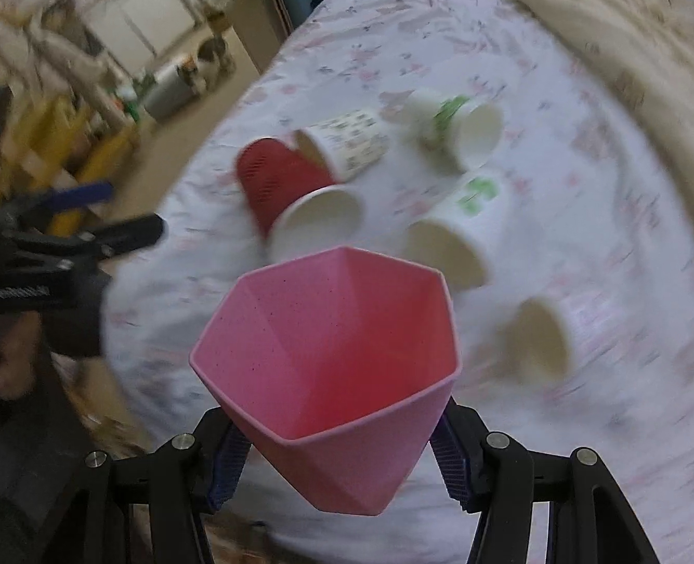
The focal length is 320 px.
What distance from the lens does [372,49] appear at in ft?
1.236

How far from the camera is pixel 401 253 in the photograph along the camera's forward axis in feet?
0.908

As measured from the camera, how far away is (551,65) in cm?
32.1

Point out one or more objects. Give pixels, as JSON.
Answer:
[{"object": "pink faceted cup", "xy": [332, 367]}]

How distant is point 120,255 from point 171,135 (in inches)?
57.45

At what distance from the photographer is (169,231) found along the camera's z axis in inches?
12.48

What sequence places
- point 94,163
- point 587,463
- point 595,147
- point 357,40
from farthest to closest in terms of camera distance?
1. point 94,163
2. point 357,40
3. point 595,147
4. point 587,463

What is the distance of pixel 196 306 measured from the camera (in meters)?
0.289

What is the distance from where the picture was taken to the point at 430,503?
187 millimetres

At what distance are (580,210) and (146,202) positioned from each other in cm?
137.8

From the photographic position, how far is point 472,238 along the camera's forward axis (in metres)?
0.201

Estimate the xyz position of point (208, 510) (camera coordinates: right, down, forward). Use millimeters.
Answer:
(-34, 56, 58)

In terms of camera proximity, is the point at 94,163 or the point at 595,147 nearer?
the point at 595,147

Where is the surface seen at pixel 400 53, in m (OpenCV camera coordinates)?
(0.077, -0.326, 0.366)

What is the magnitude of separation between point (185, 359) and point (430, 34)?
0.548 metres

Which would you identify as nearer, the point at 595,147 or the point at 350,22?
the point at 595,147

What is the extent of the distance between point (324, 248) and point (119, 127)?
1520mm

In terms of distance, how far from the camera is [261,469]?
0.718ft
